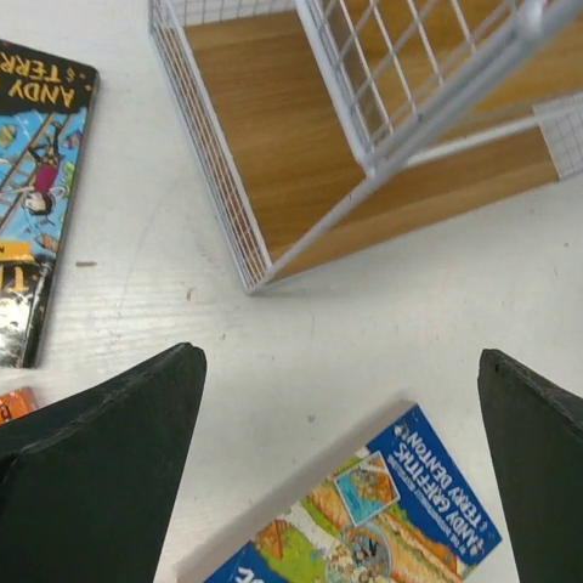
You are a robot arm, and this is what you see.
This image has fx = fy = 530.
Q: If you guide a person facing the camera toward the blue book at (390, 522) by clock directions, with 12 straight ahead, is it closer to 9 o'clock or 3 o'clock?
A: 9 o'clock
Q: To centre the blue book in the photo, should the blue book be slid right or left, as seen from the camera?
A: left
